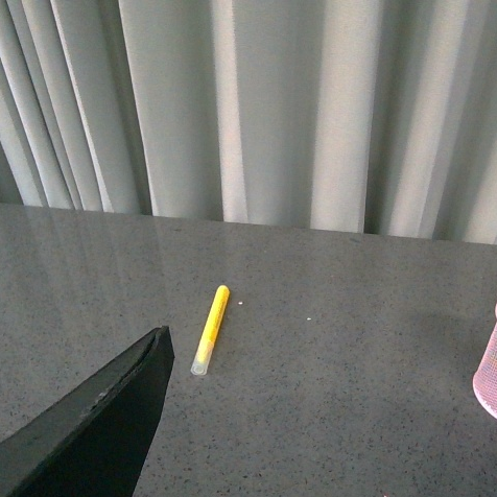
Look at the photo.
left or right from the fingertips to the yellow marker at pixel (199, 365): Left
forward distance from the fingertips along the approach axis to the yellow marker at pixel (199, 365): 22.8 cm
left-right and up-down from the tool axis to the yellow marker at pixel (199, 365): Left 10.7 cm / down 23.2 cm
